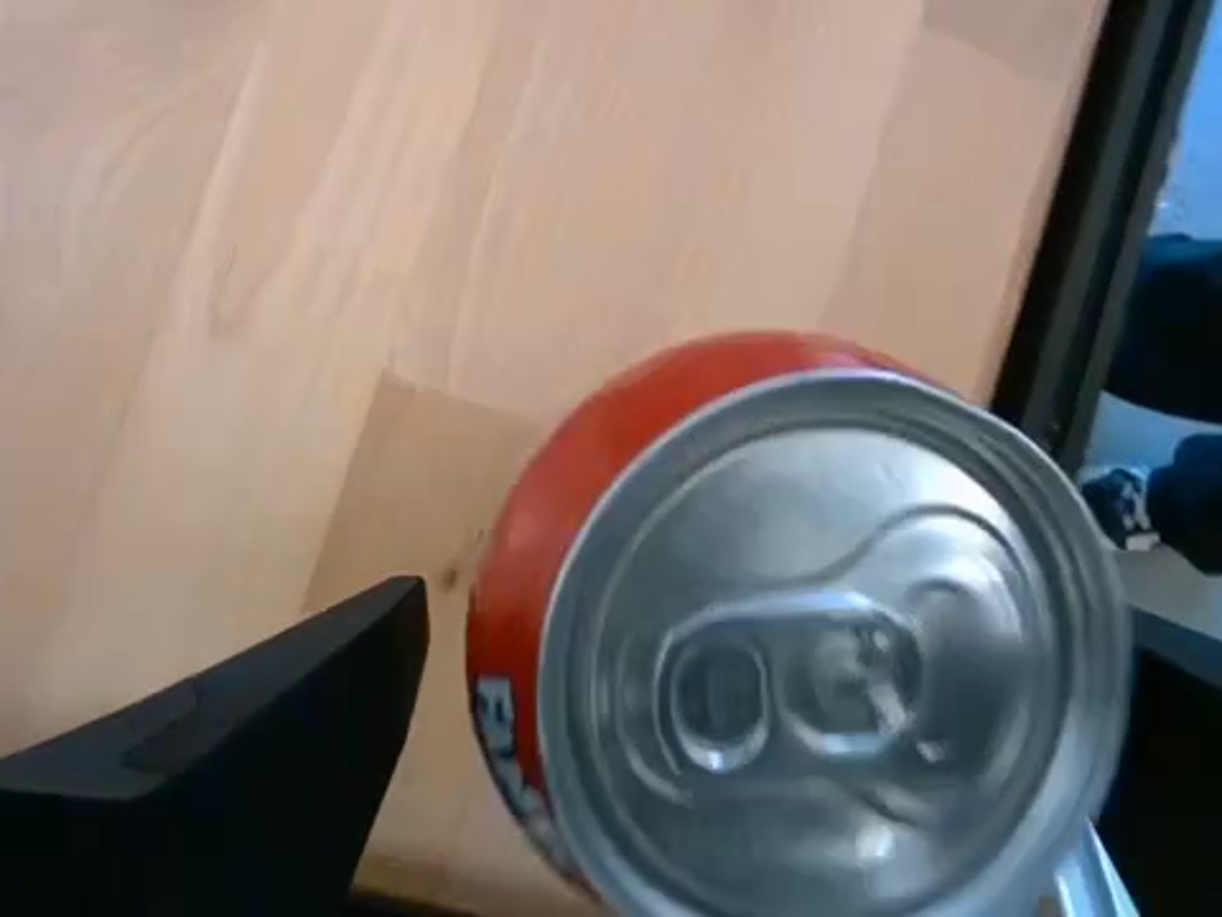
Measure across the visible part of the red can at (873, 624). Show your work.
Real span ≈ 6.6 cm
Endpoints: (467, 624), (1129, 624)
Apparent span = 1129 - 467 = 662 px
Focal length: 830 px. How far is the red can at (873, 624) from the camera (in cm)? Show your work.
Distance = focal length × real span / apparent span = 830 × 6.6 / 662 = 8.3 cm
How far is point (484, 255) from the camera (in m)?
0.189
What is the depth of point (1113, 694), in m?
0.081
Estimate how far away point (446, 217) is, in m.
0.187
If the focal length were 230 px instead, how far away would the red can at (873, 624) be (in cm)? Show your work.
Distance = focal length × real span / apparent span = 230 × 6.6 / 662 = 2.3 cm
